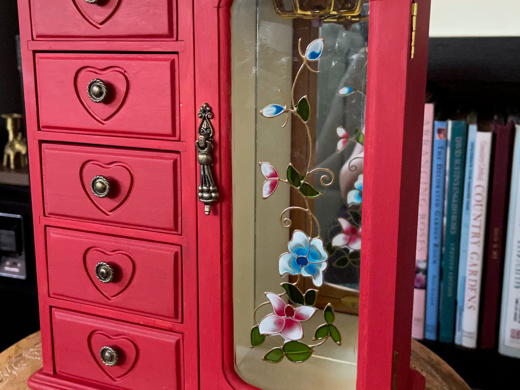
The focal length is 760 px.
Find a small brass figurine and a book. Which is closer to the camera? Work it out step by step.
Small brass figurine: at (14, 142), depth ≈ 111.9 cm
Book: at (424, 226), depth ≈ 95.8 cm
Depths: 95.8 < 111.9
Closer: book
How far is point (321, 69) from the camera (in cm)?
67.9
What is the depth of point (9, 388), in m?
0.855
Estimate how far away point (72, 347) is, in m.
0.794
